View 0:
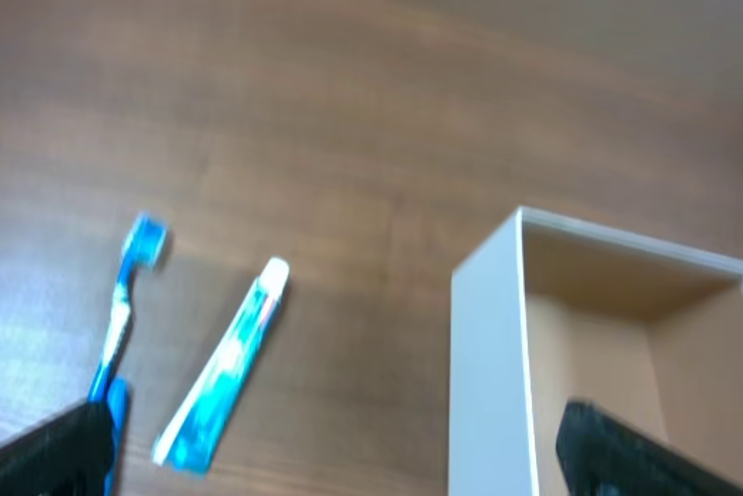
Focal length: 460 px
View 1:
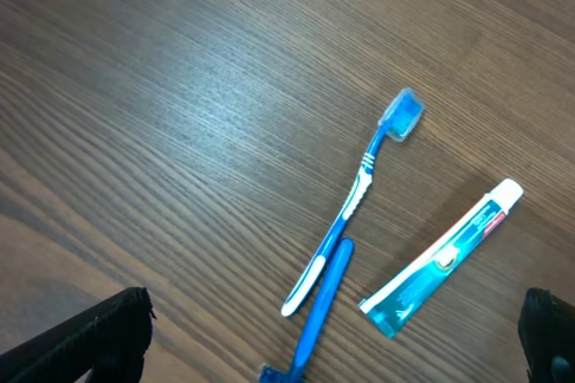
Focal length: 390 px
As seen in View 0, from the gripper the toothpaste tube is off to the left.
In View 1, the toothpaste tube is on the right.
